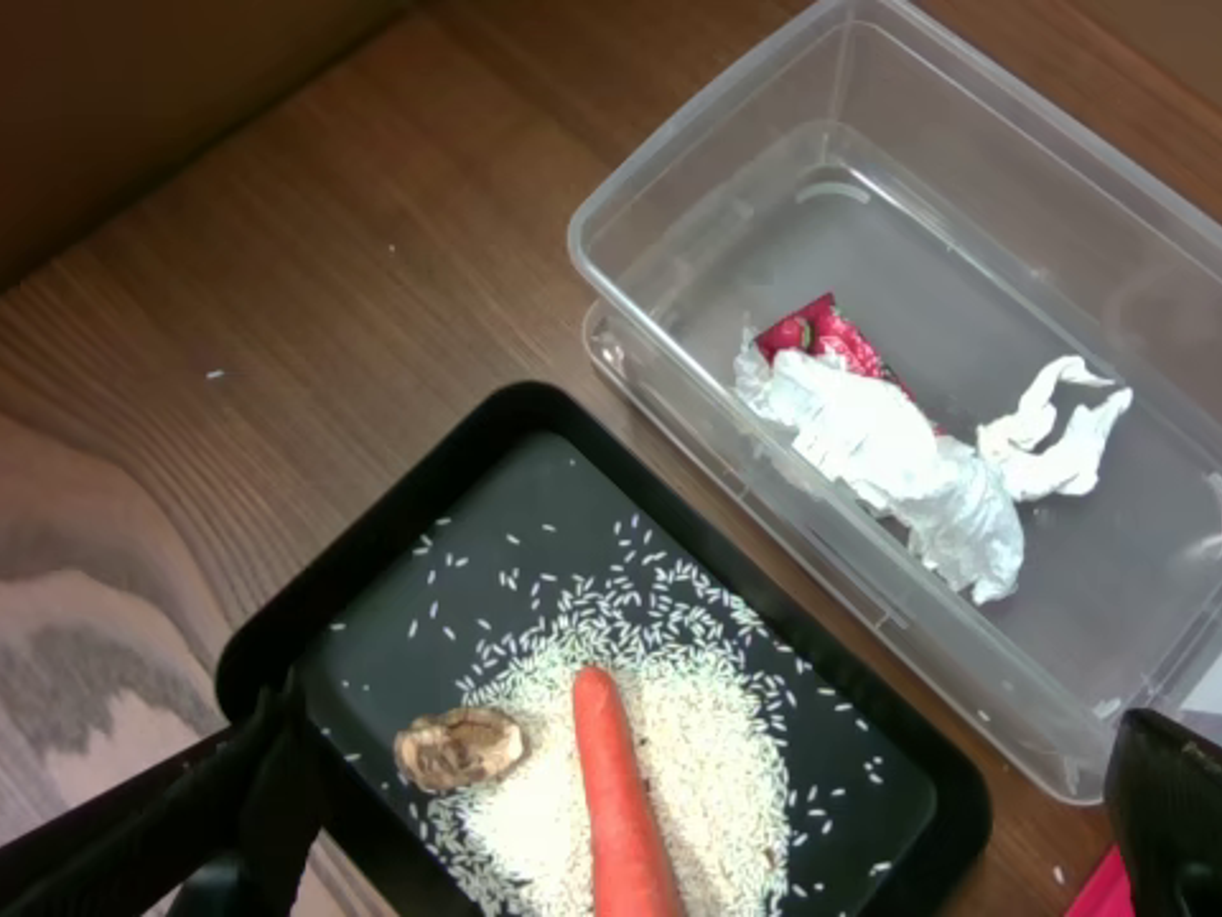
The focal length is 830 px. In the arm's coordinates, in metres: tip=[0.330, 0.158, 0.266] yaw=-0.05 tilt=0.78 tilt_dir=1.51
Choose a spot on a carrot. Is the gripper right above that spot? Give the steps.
Carrot: pixel (602, 750)
Going straight down, the gripper lands at: (697, 739)
Offset right in the image: about -0.039 m
Offset up in the image: about -0.005 m
Image right, in the arm's axes = (cos(yaw), sin(yaw)) = (cos(-0.05), sin(-0.05)) = (0.999, -0.050)
Image up, in the arm's axes = (-sin(yaw), cos(yaw)) = (0.050, 0.999)
Move = offset right * image right + offset up * image up = -0.039 * (0.999, -0.050) + (-0.005) * (0.050, 0.999) = (-0.039, -0.003) m
New position = tip + move = (0.330, 0.158) + (-0.039, -0.003) = (0.291, 0.155) m
Length of the move = sqrt((-0.039)^2 + (-0.003)^2) = 0.039 m
Lined up (within 0.02 m)? 0.039 >= 0.02, so no
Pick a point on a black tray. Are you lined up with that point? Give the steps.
Black tray: pixel (528, 469)
Going straight down, the gripper lands at: (697, 739)
Offset right in the image: about -0.082 m
Offset up in the image: about 0.120 m
Image right, in the arm's axes = (cos(yaw), sin(yaw)) = (cos(-0.05), sin(-0.05)) = (0.999, -0.050)
Image up, in the arm's axes = (-sin(yaw), cos(yaw)) = (0.050, 0.999)
Move = offset right * image right + offset up * image up = -0.082 * (0.999, -0.050) + 0.120 * (0.050, 0.999) = (-0.076, 0.124) m
New position = tip + move = (0.330, 0.158) + (-0.076, 0.124) = (0.254, 0.282) m
Length of the move = sqrt((-0.076)^2 + 0.124^2) = 0.145 m
Lined up (within 0.02 m)? 0.145 >= 0.02, so no
